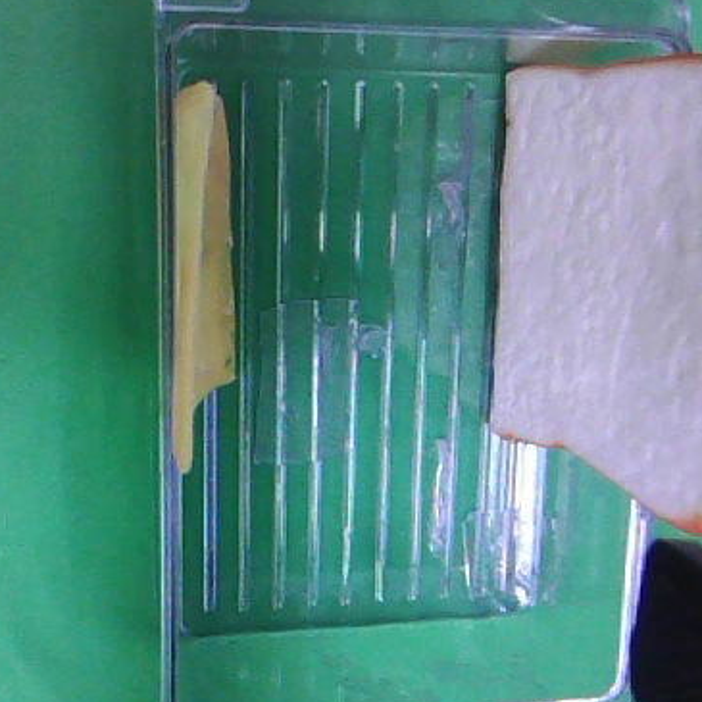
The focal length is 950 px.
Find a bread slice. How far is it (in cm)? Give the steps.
Location: (685, 310)
Endpoints: (680, 58), (680, 526)
Apparent size = 526 - 58 = 468 px
Actual size ≈ 10.4 cm
Distance from the camera = focal length * actual size / apparent size = 950 * 10.4 / 468 = 21.1 cm
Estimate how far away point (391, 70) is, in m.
0.278
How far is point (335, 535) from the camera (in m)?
0.301
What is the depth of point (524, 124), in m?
0.272
